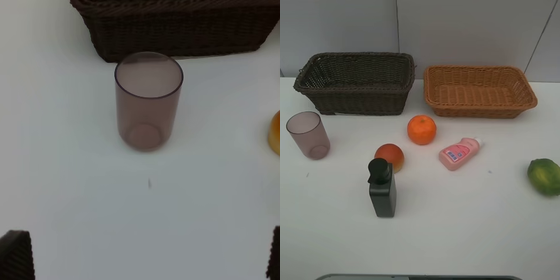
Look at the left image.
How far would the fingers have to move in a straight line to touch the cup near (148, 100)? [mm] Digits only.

240

